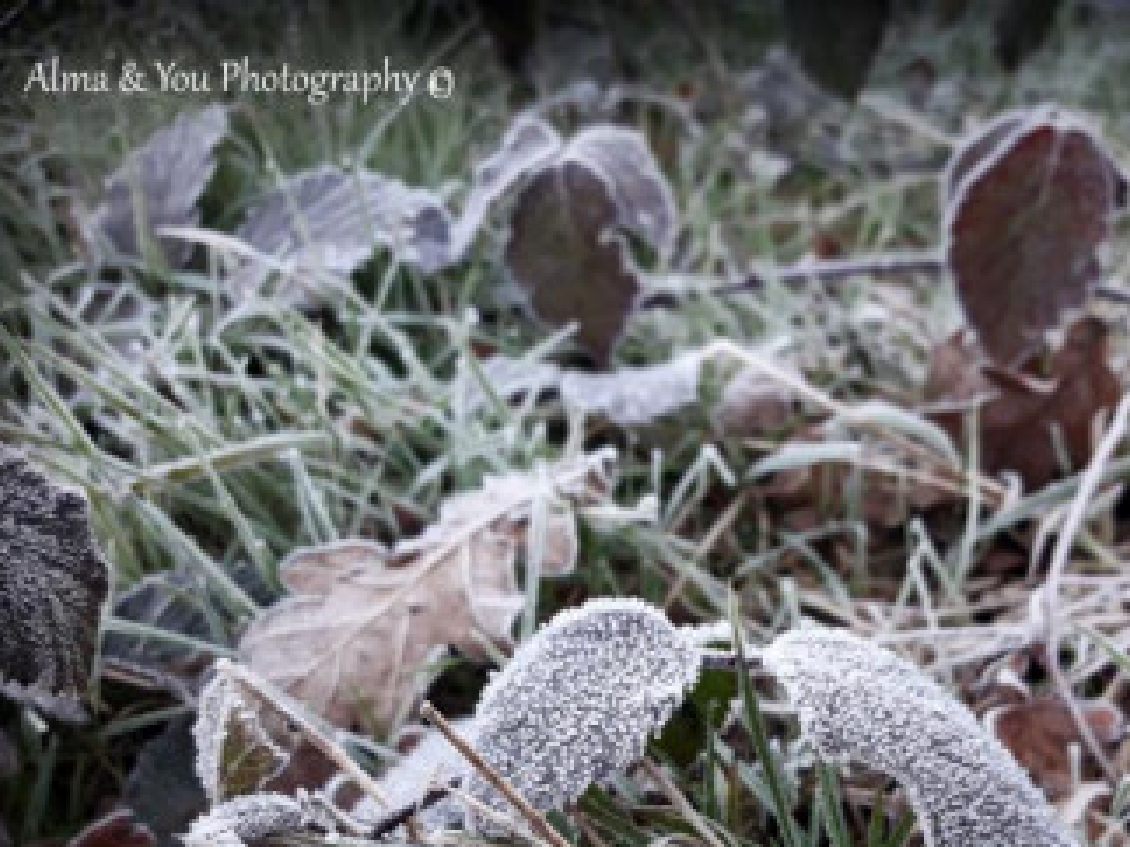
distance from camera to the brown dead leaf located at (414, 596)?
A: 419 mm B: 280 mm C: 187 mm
A: 419 mm
